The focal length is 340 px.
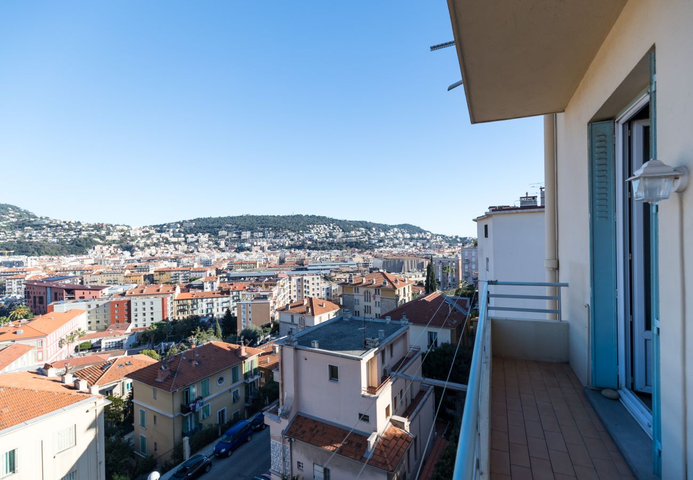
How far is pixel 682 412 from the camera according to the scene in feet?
4.63

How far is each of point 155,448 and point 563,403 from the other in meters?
20.1

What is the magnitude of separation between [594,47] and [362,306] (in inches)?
1473

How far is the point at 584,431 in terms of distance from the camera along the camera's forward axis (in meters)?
2.27

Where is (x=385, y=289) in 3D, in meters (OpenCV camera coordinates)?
(4.28, 5.39, 36.72)

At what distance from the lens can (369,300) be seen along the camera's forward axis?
38.2 metres

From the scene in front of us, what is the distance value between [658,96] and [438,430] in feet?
50.7

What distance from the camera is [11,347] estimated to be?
89.0 feet

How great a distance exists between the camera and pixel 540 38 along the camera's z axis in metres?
2.17

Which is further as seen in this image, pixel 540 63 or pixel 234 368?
pixel 234 368

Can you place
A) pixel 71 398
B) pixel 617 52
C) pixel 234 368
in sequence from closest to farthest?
1. pixel 617 52
2. pixel 71 398
3. pixel 234 368

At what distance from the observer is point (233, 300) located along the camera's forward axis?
57.2 m

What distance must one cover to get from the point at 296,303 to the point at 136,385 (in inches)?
771

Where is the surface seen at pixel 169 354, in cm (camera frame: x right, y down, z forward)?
(-1562, 1008, 2961)

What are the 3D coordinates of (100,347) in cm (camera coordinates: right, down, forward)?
(-3076, 1343, 4200)

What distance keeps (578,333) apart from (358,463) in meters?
9.29

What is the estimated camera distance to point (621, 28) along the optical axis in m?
2.00

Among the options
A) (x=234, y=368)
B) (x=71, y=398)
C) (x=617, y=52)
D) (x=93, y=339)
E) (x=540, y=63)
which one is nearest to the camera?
(x=617, y=52)

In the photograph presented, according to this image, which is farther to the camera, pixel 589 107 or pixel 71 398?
pixel 71 398

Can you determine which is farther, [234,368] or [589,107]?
[234,368]

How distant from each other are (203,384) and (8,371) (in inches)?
721

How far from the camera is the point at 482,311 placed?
2.68 metres

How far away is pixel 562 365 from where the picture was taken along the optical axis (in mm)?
3473
